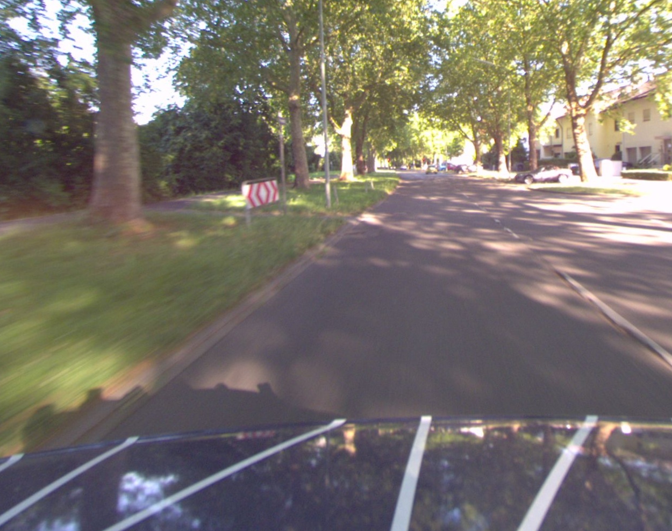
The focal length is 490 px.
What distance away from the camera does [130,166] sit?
10.8m

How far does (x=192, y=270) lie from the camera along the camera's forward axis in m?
7.57

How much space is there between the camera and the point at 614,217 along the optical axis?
12.4m

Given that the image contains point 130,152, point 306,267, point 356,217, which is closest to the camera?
point 306,267

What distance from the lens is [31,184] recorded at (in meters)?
17.2

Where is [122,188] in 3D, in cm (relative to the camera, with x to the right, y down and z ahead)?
(-415, -162, 1074)

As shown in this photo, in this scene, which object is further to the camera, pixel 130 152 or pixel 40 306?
pixel 130 152

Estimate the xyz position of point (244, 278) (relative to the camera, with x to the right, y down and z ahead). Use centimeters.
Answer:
(-116, 14, 720)

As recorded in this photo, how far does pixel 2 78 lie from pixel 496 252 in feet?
52.7

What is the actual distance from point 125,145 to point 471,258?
7.35 metres

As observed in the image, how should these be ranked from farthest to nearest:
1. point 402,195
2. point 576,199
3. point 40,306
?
point 402,195 → point 576,199 → point 40,306

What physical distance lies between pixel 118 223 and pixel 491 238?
7674 millimetres

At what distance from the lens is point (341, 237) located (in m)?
11.9

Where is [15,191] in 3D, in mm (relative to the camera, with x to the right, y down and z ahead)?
(-9432, -2438, 16813)

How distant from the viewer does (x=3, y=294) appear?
6859mm

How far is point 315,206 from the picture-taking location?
56.6 feet

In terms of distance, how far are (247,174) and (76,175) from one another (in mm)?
15222

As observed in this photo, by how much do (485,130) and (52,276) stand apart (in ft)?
181

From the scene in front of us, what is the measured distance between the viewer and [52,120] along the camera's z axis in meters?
19.3

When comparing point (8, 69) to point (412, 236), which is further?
point (8, 69)

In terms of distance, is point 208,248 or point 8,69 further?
point 8,69

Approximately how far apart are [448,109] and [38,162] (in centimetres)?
4912

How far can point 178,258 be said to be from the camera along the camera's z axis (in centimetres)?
866
